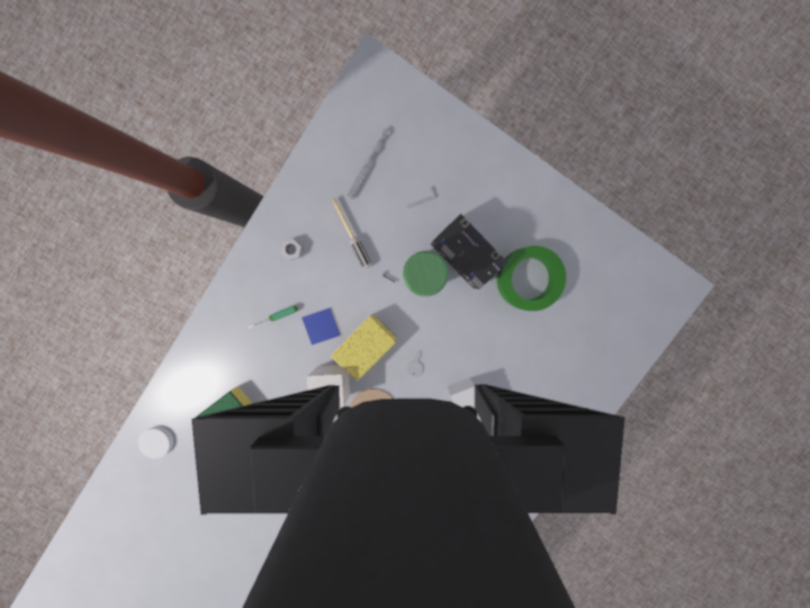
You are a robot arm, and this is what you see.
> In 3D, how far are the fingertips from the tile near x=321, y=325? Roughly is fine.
43 cm.
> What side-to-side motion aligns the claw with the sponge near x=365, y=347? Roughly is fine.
7 cm to the left.
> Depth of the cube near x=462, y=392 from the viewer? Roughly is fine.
50 cm.
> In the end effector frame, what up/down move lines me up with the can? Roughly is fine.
5 cm up.
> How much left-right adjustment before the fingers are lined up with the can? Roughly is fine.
3 cm to the right.
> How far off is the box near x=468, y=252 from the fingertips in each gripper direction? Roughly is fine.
10 cm to the right, then 9 cm up, then 35 cm forward.
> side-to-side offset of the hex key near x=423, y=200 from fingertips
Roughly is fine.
3 cm to the right.
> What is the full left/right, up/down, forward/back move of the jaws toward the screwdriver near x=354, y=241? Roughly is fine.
9 cm to the left, then 11 cm up, then 39 cm forward.
